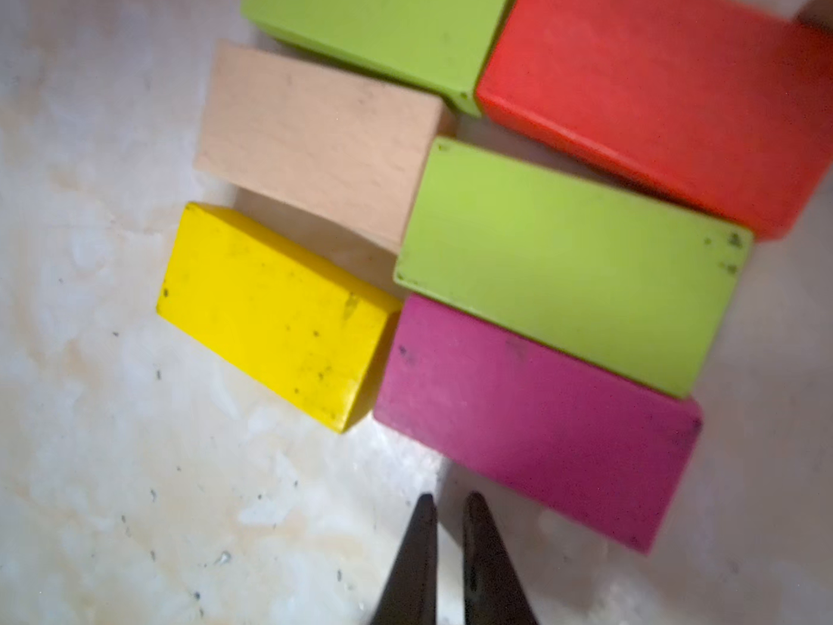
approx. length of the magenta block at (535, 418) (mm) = 60
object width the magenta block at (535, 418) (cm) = 2.8
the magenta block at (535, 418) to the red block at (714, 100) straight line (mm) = 62
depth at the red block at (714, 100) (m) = 0.068
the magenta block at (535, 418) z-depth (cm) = 8.1
